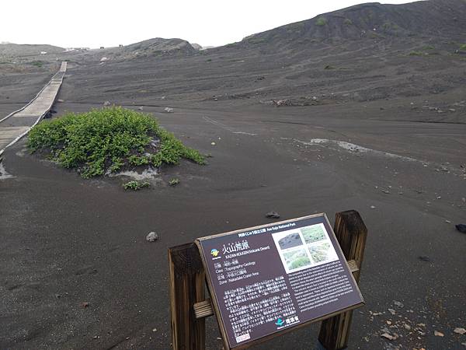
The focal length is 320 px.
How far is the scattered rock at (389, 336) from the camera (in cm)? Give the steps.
Endpoints: (380, 334), (395, 339)
Physical span ≈ 17.5 cm
Apparent span = √((395 - 380)² + (339 - 334)²) = 16 px
Distance = focal length × physical span / apparent span = 320 × 17.5 / 16 = 350.0 cm
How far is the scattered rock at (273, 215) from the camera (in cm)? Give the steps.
Endpoints: (265, 215), (280, 216)
Physical span ≈ 29.0 cm
Apparent span = √((280 - 265)² + (216 - 215)²) = 15 px
Distance = focal length × physical span / apparent span = 320 × 29.0 / 15 = 618.7 cm
